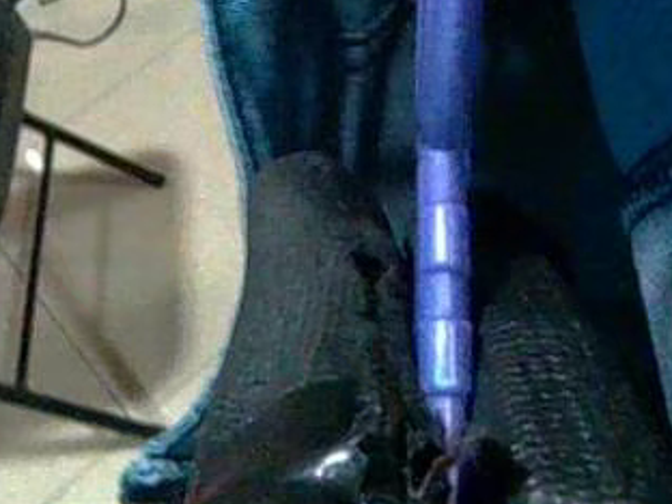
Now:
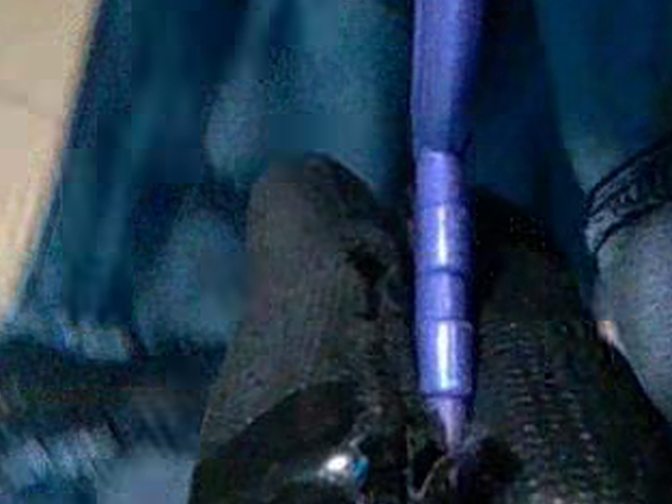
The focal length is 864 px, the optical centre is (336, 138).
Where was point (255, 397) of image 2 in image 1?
on the gripper
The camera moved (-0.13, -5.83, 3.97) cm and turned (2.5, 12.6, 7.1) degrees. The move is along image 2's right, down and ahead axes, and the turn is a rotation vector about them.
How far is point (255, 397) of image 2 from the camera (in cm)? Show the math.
Match in image 1: it moves with the camera, so can't triangulate
Estimated depth ≈ 6.1 cm
